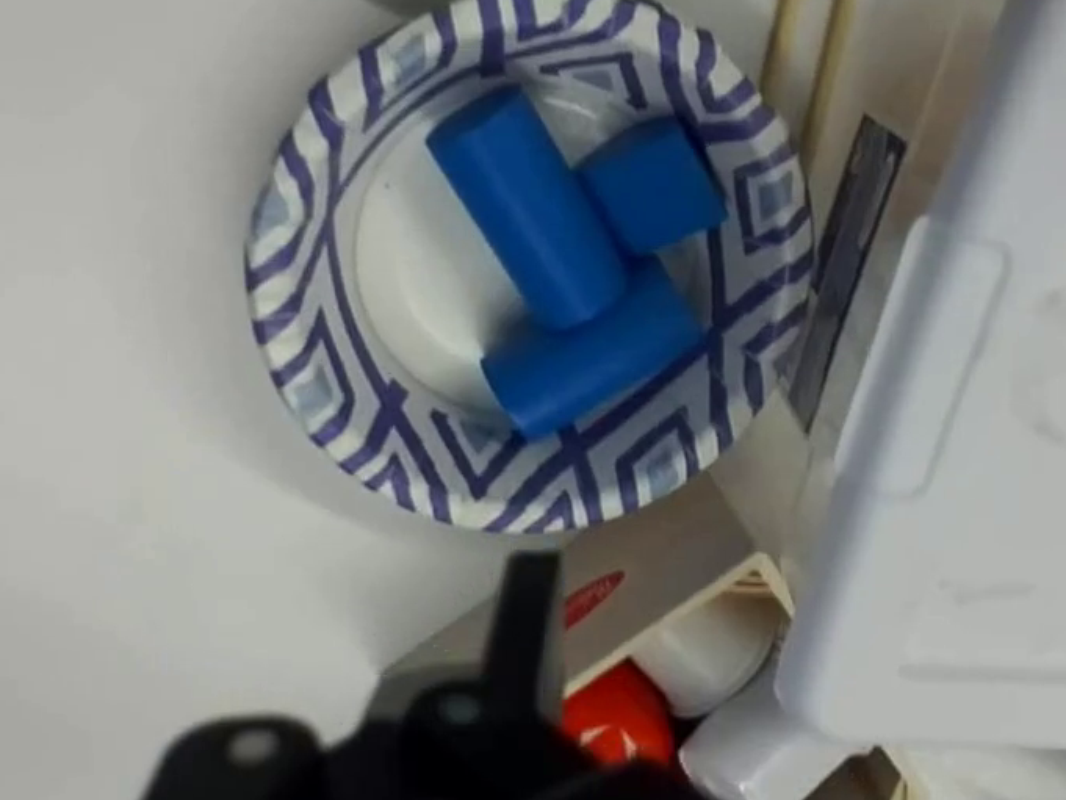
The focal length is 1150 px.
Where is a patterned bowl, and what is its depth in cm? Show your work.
Location: (295, 251)
Endpoints: (279, 397), (785, 125)
Span in the image = √((785 − 279)² + (397 − 125)²) = 574 px
Physical span ≈ 14.7 cm
Distance from the camera = focal length × physical span ÷ span in the image = 1150 × 14.7 ÷ 574 = 29.5 cm
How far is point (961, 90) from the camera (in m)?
0.24
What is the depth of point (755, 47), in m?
0.32
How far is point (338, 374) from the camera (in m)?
0.30
